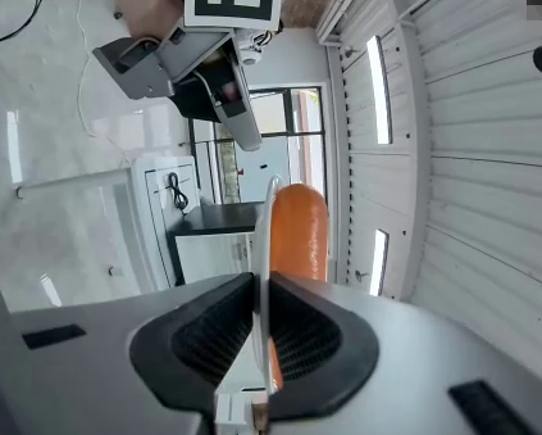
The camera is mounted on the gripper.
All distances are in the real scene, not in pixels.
Please determine how far apart the point at (101, 127) and the point at (215, 60) are.

That's roughly 5.3ft.

Order the point at (215, 60) and the point at (336, 28) by distance to the camera: which is closest?

Pretty sure it's the point at (215, 60).

For this image, is the point at (322, 100) less than 20ft away from the camera? Yes or no?

Yes.

Checking: how far is the point at (101, 127) from my camera right now?

Around 3.4ft.

